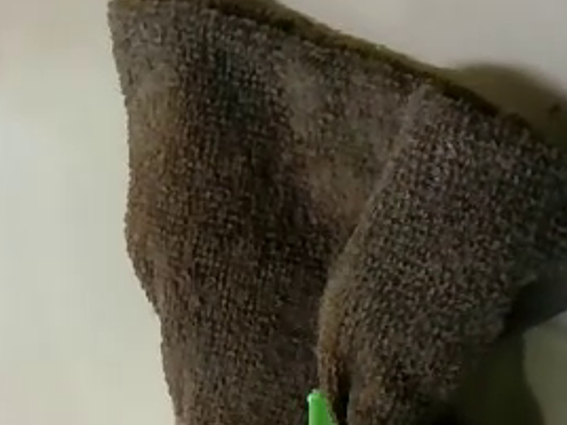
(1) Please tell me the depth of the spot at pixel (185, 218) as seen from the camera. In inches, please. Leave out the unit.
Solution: 6.3
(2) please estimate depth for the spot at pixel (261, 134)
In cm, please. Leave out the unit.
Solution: 15.6
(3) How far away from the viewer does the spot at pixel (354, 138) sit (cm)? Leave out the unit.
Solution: 14.6
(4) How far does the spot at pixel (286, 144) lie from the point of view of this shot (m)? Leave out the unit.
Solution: 0.155
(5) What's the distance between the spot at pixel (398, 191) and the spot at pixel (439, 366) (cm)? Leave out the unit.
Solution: 2.9
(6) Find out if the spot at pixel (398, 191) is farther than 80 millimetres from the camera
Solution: yes
